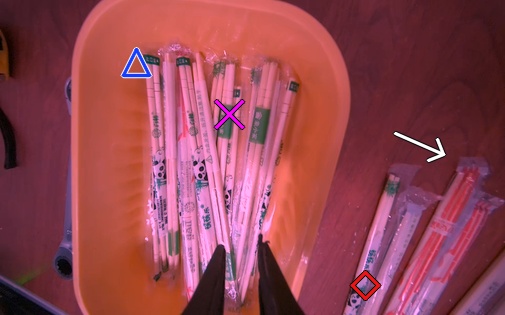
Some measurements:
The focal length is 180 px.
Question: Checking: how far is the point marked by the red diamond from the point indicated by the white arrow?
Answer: 4.9 inches

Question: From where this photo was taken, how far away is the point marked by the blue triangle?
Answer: 5.7 inches

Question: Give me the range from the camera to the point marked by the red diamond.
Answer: 6.3 inches

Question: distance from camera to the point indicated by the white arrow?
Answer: 5.5 inches

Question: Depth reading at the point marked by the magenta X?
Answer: 5.9 inches

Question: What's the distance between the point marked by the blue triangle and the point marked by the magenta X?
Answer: 3.3 inches

